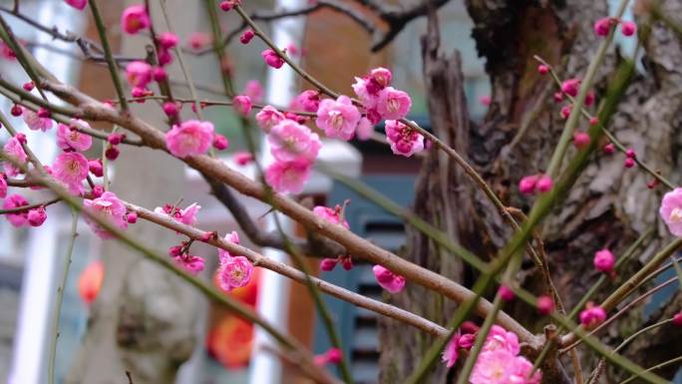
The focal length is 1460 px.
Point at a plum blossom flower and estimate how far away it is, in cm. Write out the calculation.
Pixel: (293, 142)
Opposite edges: (267, 136), (320, 147)
Size in pixels = √((320 - 267)² + (147 - 136)²) = 54 px
Physical size ≈ 2.5 cm
Depth = focal length × physical size / size in pixels = 1460 × 2.5 / 54 = 67.6 cm
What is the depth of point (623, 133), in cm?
89.8
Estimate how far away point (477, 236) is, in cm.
88.0
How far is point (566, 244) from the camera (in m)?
0.876
